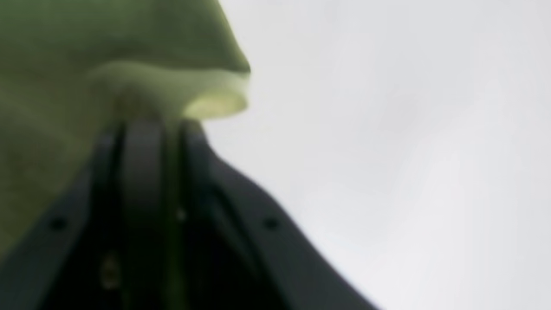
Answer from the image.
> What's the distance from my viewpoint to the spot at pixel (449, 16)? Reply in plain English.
The estimated depth of the spot at pixel (449, 16) from the camera is 244 mm.
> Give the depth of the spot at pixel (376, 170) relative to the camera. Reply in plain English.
The range from the camera to the spot at pixel (376, 170) is 230 mm.
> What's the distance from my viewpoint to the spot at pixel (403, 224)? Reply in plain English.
The range from the camera to the spot at pixel (403, 224) is 231 mm.
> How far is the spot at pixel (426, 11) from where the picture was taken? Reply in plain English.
The estimated depth of the spot at pixel (426, 11) from the camera is 241 mm.
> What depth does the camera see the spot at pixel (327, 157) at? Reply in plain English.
The camera is separated from the spot at pixel (327, 157) by 225 mm.
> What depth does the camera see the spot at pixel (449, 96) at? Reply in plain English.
Along the camera's viewing axis, the spot at pixel (449, 96) is 242 mm out.
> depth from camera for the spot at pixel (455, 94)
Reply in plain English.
The distance from the camera to the spot at pixel (455, 94) is 243 mm.
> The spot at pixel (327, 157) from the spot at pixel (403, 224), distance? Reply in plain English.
The vector from the spot at pixel (327, 157) to the spot at pixel (403, 224) has a length of 46 mm.
